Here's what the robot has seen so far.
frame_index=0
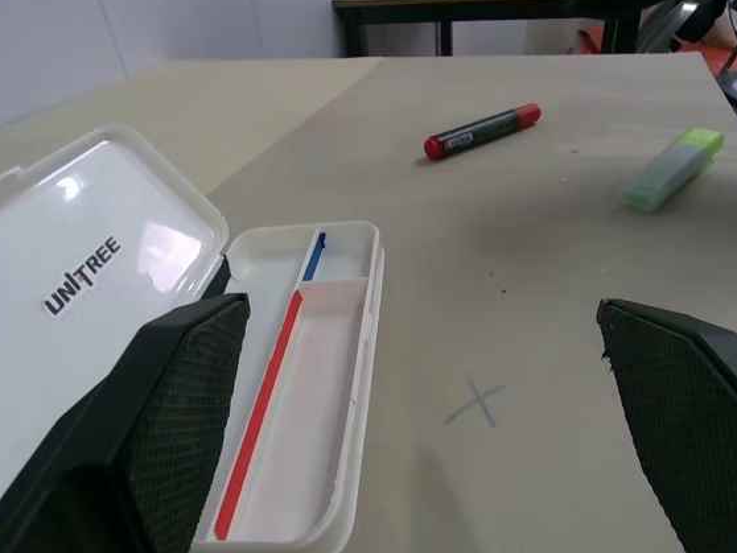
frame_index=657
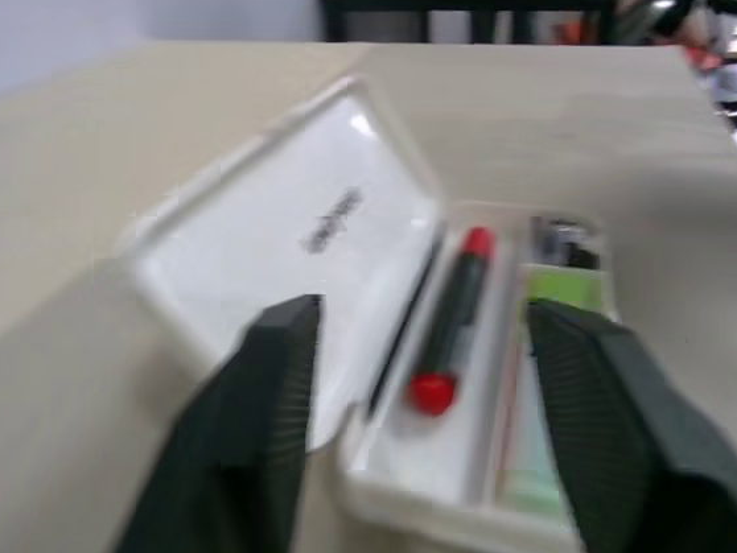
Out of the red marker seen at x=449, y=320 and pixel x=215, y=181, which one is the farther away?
red marker seen at x=449, y=320

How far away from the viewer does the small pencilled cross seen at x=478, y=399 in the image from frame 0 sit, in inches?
8

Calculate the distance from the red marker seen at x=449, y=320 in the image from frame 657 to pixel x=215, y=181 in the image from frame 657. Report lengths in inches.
4

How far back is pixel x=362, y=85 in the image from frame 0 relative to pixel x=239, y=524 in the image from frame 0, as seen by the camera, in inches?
20

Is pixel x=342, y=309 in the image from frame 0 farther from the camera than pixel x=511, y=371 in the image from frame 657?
Yep

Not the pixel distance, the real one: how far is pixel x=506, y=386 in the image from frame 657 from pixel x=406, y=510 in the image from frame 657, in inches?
3

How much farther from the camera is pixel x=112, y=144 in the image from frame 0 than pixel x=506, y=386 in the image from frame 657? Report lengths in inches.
2

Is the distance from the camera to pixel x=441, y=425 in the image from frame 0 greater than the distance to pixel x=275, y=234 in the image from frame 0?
Nope

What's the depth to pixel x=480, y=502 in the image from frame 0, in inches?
7

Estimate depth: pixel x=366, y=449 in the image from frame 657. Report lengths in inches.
7

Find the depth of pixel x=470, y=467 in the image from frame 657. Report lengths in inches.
7

